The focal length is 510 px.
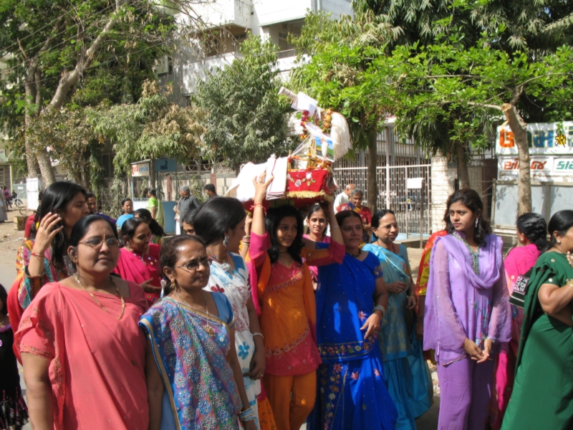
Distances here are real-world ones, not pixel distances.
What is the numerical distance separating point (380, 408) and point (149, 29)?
497 inches

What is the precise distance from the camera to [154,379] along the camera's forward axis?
80.4 inches

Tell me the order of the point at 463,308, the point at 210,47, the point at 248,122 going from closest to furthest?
the point at 463,308, the point at 210,47, the point at 248,122

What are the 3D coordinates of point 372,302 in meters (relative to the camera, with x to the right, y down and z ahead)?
(0.57, 0.58, 3.41)

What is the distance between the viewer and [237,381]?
2318 mm

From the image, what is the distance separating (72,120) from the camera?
56.4 feet

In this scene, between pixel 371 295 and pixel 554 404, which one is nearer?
pixel 554 404

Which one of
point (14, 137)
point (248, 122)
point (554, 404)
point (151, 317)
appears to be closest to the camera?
point (151, 317)

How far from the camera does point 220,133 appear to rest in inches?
632

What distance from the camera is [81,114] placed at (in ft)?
59.1

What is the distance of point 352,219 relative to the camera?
11.6 feet

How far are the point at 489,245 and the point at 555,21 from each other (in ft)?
28.1

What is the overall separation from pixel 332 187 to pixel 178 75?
65.6 ft

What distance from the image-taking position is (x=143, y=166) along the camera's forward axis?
47.6 feet

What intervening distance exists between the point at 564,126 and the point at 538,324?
21.9 feet

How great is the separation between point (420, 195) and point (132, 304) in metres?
10.6

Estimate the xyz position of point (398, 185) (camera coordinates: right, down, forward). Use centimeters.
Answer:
(270, -72, 1223)

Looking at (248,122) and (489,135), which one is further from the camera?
(248,122)

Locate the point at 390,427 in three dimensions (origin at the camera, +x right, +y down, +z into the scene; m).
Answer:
(0.65, 1.33, 3.18)

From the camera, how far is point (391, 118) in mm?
14430

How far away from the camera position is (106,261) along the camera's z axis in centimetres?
211

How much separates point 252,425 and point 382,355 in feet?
4.91

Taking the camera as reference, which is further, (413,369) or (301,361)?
(413,369)
